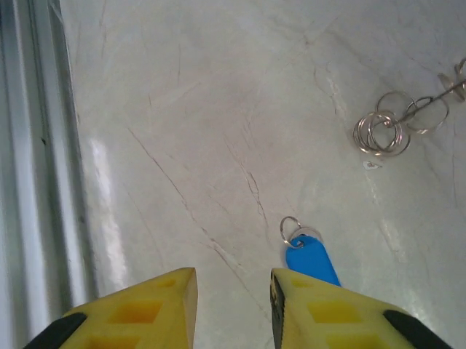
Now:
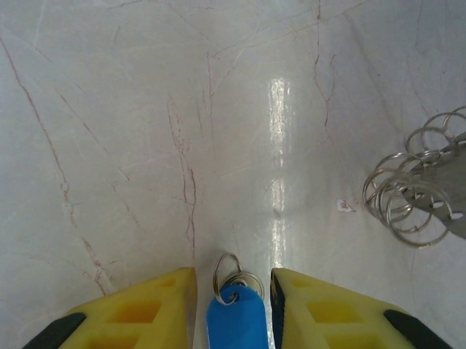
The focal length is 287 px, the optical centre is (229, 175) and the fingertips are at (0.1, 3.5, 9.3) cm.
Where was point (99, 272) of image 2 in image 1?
[215, 244]
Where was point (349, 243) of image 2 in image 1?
[384, 191]
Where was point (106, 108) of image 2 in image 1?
[192, 153]
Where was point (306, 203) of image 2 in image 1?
[337, 172]
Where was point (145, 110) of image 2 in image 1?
[212, 147]
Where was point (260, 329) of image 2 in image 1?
[325, 262]
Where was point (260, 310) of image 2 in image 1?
[321, 249]
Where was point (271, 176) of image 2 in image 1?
[305, 160]
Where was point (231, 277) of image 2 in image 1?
[295, 231]
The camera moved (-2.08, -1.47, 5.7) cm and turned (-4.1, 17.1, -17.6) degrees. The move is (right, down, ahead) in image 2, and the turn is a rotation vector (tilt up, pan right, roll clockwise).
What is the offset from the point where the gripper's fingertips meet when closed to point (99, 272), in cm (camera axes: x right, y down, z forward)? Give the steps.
Same point in image 1: (215, 244)
Lens distortion: small
Without the rotation = (215, 244) rotated by (4.1, -17.1, 17.6) degrees = (108, 205)
Shift in y = 205 - 272 = -67 px
Pixels from centre = 205 - 175 = 30 px
Depth = (focal length · move down - pixels from centre · move ahead) / shift = (287 · (-1.47) - 30 · 5.7) / (-67) = (-421.89 - 171) / (-67) = -592.89 / (-67) = 8.8 cm
Right of the camera = (x - centre x) · depth / focal length = (99 - 229) · 8.8 / 287 = -4.0 cm
Down from the camera = (y - centre y) · depth / focal length = (272 - 175) · 8.8 / 287 = 3.0 cm
From the fingertips = (right, down, depth) - fingertips = (-4.0, 3.0, 8.8) - (0.1, 3.5, 9.3) = (-4.1, -0.5, -0.5) cm
Between the fingers? maybe
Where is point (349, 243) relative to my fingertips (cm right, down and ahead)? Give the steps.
Same point in image 1: (384, 191)
Lens distortion: small
Without the rotation = (384, 191) rotated by (4.1, -17.1, 17.6) degrees = (279, 199)
Shift in x = 279 - 349 = -70 px
Pixels from centre = 279 - 229 = 50 px
Depth = (focal length · move right - pixels from centre · move ahead) / shift = (287 · (-2.08) - 50 · 5.7) / (-70) = (-596.96 - 285) / (-70) = -881.96 / (-70) = 12.6 cm
Right of the camera = (x - centre x) · depth / focal length = (349 - 229) · 12.6 / 287 = 5.3 cm
Down from the camera = (y - centre y) · depth / focal length = (243 - 175) · 12.6 / 287 = 3.0 cm
From the fingertips = (right, down, depth) - fingertips = (5.3, 3.0, 12.6) - (0.1, 3.5, 9.3) = (5.2, -0.5, 3.3) cm
Between the fingers? no
